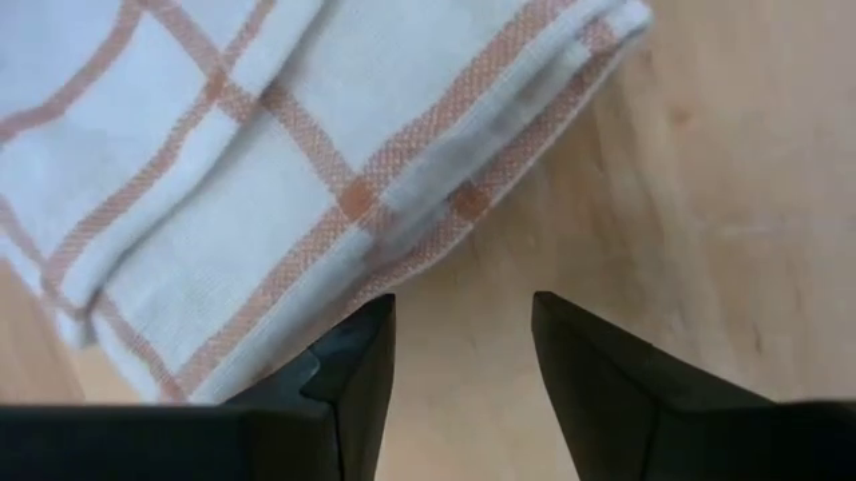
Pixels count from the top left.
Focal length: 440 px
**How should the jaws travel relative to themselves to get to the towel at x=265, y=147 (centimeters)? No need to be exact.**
Left 5 cm, up 4 cm, forward 2 cm.

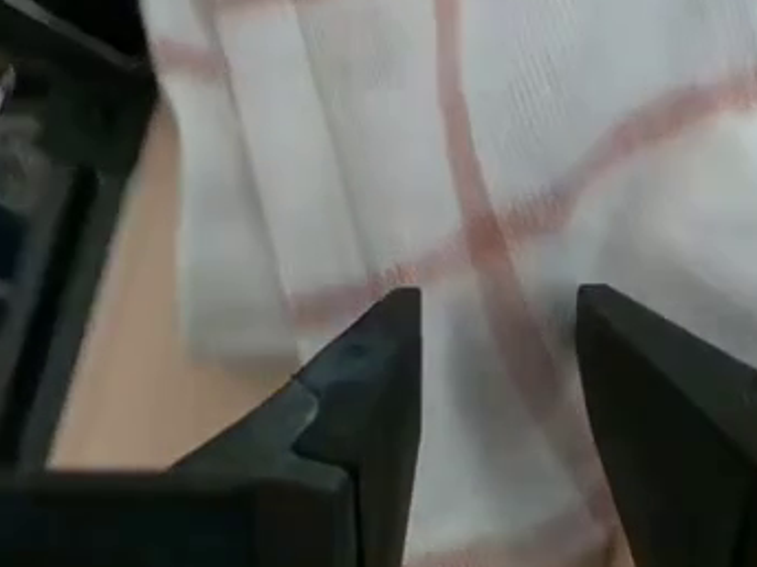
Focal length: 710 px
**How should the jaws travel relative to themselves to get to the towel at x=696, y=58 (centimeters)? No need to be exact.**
Right 3 cm, up 4 cm, forward 1 cm.

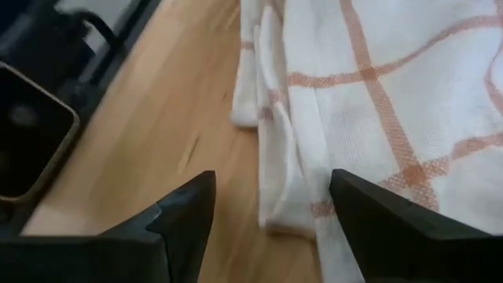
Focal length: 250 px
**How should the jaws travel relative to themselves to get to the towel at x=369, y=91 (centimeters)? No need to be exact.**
Right 5 cm, up 3 cm, forward 2 cm.

